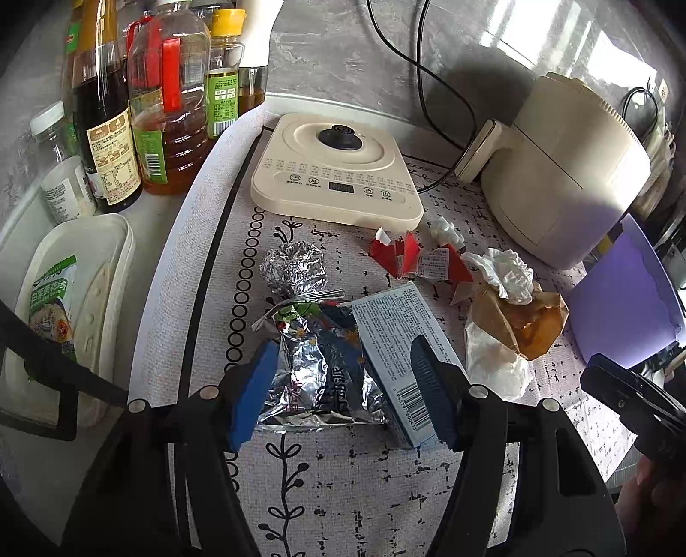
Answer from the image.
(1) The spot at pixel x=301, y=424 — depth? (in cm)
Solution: 12.9 cm
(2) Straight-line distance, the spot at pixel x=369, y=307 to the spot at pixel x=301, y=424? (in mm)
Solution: 87 mm
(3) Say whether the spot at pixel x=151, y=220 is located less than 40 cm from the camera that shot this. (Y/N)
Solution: Y
